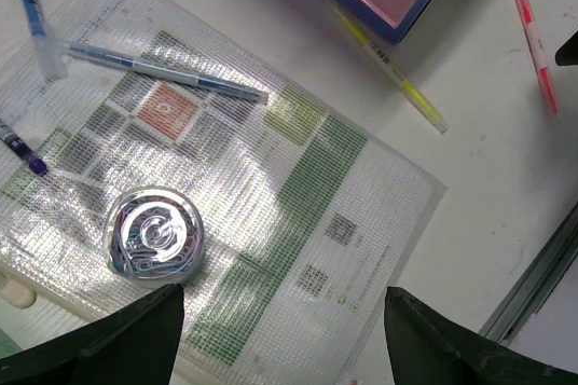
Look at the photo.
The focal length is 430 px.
the blue pen at [47, 53] camera depth: 304 mm
distance from fingertips to the blue-grey pen at [119, 60]: 258 mm
the blue pen at [47, 53] L/R: Left
gripper tip distance to the red pen at [546, 83]: 395 mm
